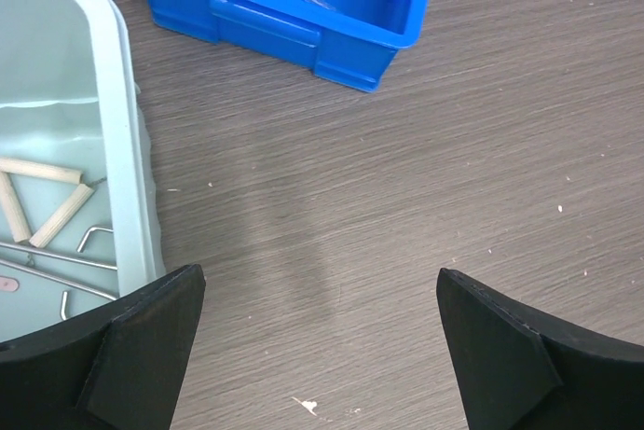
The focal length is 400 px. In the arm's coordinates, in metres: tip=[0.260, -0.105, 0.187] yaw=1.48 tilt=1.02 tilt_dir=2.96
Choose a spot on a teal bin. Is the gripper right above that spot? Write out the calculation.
Teal bin: at (126, 168)
Spot straight below the gripper: (288, 278)
Gap right in the picture ≈ -0.078 m
Gap up in the picture ≈ 0.044 m
Picture right, in the arm's axes = (cos(yaw), sin(yaw)) = (cos(1.48), sin(1.48)) = (0.091, 0.996)
Picture up, in the arm's axes = (-sin(yaw), cos(yaw)) = (-0.996, 0.091)
Move = gap right × picture right + gap up × picture up = -0.078 × (0.091, 0.996) + 0.044 × (-0.996, 0.091) = (-0.051, -0.074) m
New position = tip + move = (0.260, -0.105) + (-0.051, -0.074) = (0.209, -0.179) m
Distance to move = √((-0.051)² + (-0.074)²) = 0.090 m
Lined up (within 0.02 m)? 0.090 ≥ 0.02, so no
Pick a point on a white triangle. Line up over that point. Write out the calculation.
White triangle: at (34, 201)
Spot straight below the gripper: (288, 278)
Gap right in the picture ≈ -0.187 m
Gap up in the picture ≈ 0.055 m
Picture right, in the arm's axes = (cos(yaw), sin(yaw)) = (cos(1.48), sin(1.48)) = (0.091, 0.996)
Picture up, in the arm's axes = (-sin(yaw), cos(yaw)) = (-0.996, 0.091)
Move = gap right × picture right + gap up × picture up = -0.187 × (0.091, 0.996) + 0.055 × (-0.996, 0.091) = (-0.072, -0.181) m
New position = tip + move = (0.260, -0.105) + (-0.072, -0.181) = (0.188, -0.286) m
Distance to move = √((-0.072)² + (-0.181)²) = 0.195 m
Already lined up (within 0.02 m)? 0.195 ≥ 0.02, so no
